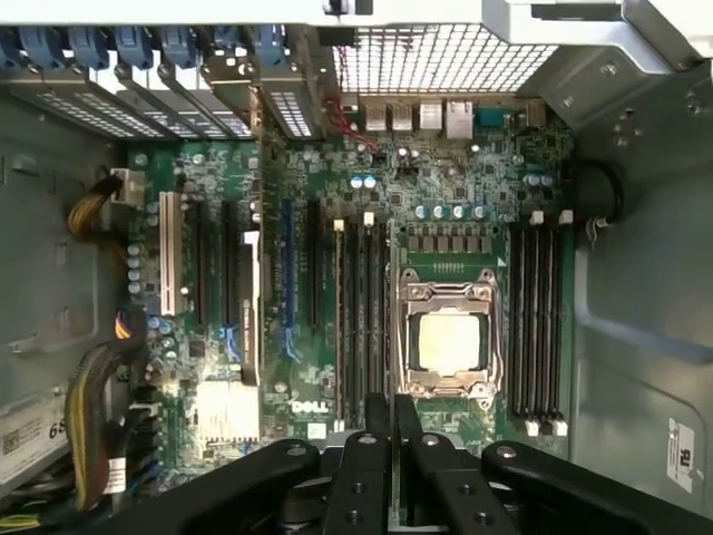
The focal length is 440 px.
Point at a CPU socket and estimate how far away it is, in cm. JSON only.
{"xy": [449, 326], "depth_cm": 31.0}
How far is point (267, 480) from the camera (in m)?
0.09
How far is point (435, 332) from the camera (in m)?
0.31
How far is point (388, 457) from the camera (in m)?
0.10
